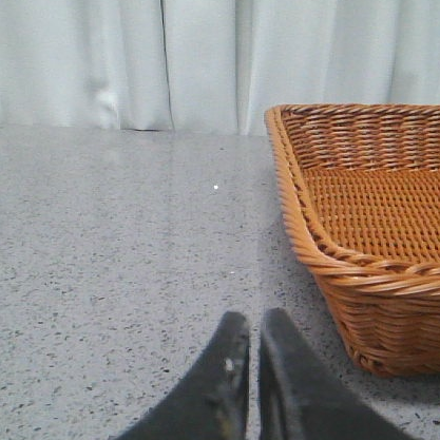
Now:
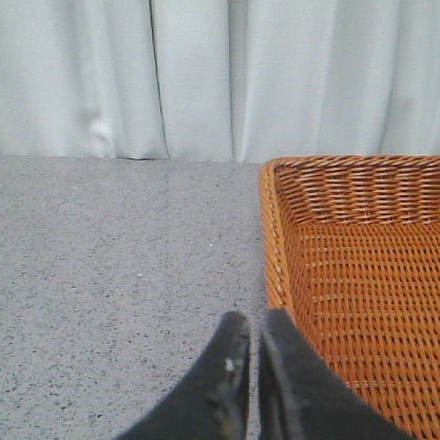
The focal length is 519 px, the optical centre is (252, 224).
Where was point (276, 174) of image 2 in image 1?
[283, 118]
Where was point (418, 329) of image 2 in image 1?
[429, 242]
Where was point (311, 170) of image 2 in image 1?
[317, 116]
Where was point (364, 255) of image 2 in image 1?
[372, 191]
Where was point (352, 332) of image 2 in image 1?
[362, 242]
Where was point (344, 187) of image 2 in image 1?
[350, 134]
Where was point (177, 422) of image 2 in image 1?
on the gripper
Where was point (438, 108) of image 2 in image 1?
out of view
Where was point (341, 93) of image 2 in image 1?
[345, 62]
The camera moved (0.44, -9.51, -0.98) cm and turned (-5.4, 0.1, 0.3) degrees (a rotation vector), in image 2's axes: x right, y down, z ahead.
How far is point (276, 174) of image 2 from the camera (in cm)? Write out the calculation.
Same point in image 1: (283, 118)
Lens distortion: small
Without the rotation = (283, 118) rotated by (5.4, -0.1, -0.3) degrees = (282, 66)
Disparity in y = 66 − 174 = -108 px
Pixels from centre = 66 − 224 = -158 px
Depth = (focal length × move down − pixels from centre × move ahead) / disparity = (519 × (-9.51) − (-158) × (-0.98)) / (-108) = (-4935.69 − 154.84) / (-108) = -5090.53 / (-108) = 47.1 cm
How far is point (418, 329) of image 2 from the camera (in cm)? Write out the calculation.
Same point in image 1: (429, 242)
Lens distortion: small
Without the rotation = (429, 242) rotated by (5.4, -0.1, -0.3) degrees = (428, 192)
Disparity in y = 192 − 329 = -137 px
Pixels from centre = 192 − 224 = -32 px
Depth = (focal length × move down − pixels from centre × move ahead) / disparity = (519 × (-9.51) − (-32) × (-0.98)) / (-137) = (-4935.69 − 31.36) / (-137) = -4967.05 / (-137) = 36.3 cm
